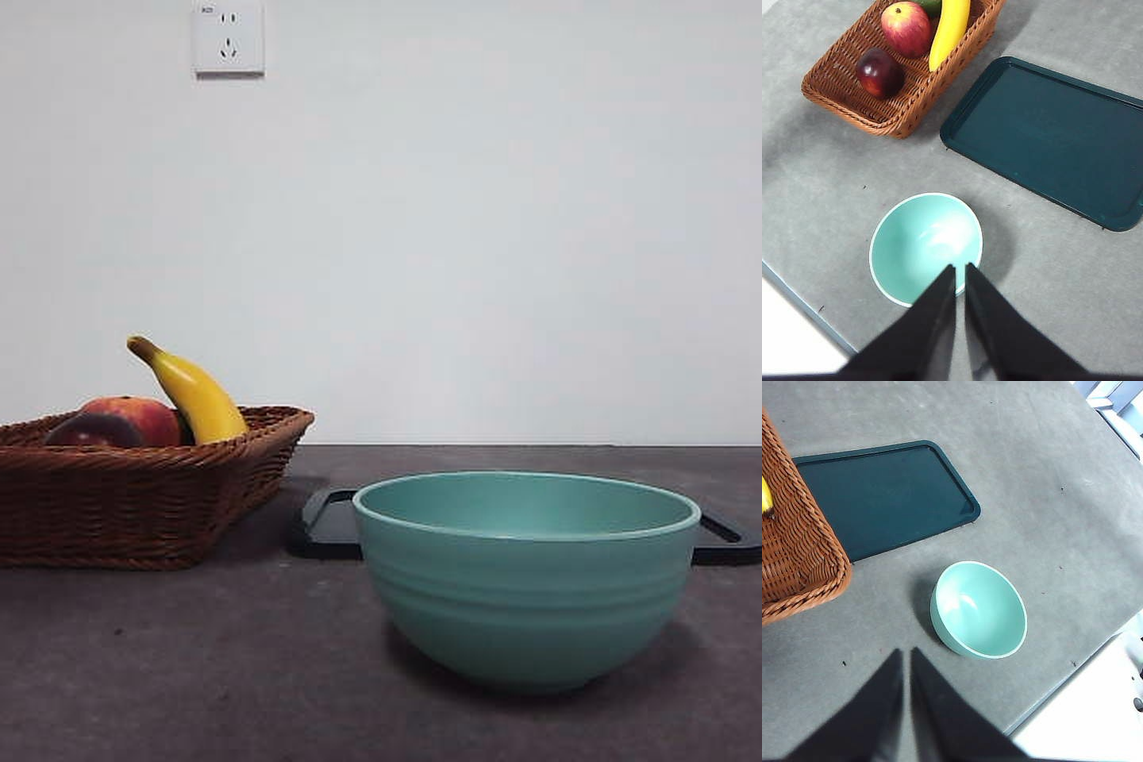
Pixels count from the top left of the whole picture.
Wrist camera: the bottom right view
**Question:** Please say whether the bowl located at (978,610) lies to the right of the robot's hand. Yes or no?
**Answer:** Yes.

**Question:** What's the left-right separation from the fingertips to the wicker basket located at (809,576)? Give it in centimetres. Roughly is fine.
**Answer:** 11 left

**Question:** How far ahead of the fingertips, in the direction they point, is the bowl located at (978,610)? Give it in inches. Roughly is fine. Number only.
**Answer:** 13

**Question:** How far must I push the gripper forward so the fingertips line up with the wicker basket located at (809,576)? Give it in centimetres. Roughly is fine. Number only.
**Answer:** 26

